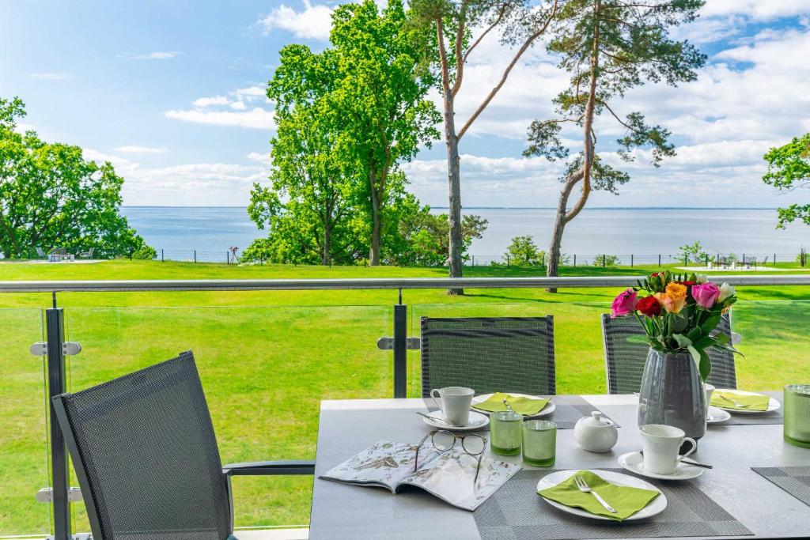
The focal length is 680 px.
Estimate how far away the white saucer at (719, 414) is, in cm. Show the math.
Opposite edges: (706, 416), (731, 416)
True size ≈ 5.9 cm
Size in the image = 731 − 706 = 25 px
Distance from the camera = focal length × true size / size in the image = 680 × 5.9 / 25 = 160.5 cm
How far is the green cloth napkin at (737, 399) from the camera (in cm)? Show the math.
Opposite edges: (712, 398), (769, 402)
True size ≈ 14.6 cm
Size in the image = √((769 − 712)² + (402 − 398)²) = 57 px
Distance from the camera = focal length × true size / size in the image = 680 × 14.6 / 57 = 174.2 cm
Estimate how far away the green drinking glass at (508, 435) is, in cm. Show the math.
Opposite edges: (507, 409), (507, 456)
True size ≈ 9.6 cm
Size in the image = 456 − 409 = 47 px
Distance from the camera = focal length × true size / size in the image = 680 × 9.6 / 47 = 138.9 cm
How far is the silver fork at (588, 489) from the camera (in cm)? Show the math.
Opposite edges: (577, 477), (612, 512)
True size ≈ 8.5 cm
Size in the image = √((612 − 577)² + (512 − 477)²) = 49 px
Distance from the camera = focal length × true size / size in the image = 680 × 8.5 / 49 = 118.0 cm
